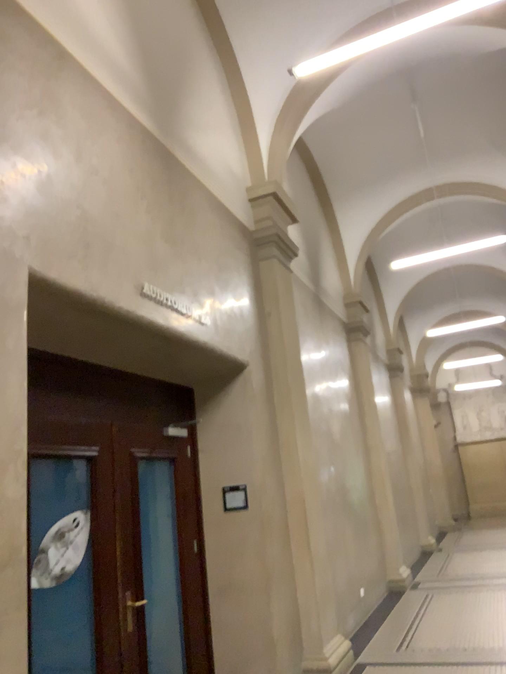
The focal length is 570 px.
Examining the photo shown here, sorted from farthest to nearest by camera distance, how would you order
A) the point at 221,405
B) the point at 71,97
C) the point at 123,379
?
the point at 221,405
the point at 123,379
the point at 71,97

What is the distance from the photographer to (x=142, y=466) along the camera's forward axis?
4.09 meters

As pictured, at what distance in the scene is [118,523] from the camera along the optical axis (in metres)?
3.74

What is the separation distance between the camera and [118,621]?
358 centimetres

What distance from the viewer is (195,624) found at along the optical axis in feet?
14.1

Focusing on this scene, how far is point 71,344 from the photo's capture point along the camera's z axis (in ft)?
11.3

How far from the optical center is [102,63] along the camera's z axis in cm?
368

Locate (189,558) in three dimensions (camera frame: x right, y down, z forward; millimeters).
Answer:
(-497, 1727, 4398)

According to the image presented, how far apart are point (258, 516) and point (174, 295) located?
6.65 ft

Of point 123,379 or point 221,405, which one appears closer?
point 123,379

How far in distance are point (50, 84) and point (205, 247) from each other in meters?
1.94

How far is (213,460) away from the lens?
4.84 m

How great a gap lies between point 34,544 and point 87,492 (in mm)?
516

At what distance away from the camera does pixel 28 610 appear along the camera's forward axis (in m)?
2.89

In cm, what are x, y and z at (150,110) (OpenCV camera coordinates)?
(-78, -168, 426)

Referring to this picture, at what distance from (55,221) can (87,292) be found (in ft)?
1.32

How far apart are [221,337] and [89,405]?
1.33 meters

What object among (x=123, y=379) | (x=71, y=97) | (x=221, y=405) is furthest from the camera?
(x=221, y=405)

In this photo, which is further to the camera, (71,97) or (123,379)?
(123,379)

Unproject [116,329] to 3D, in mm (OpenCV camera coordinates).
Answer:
(-845, -37, 3479)

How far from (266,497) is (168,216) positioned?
2454 mm

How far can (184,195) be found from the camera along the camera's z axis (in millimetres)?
4570
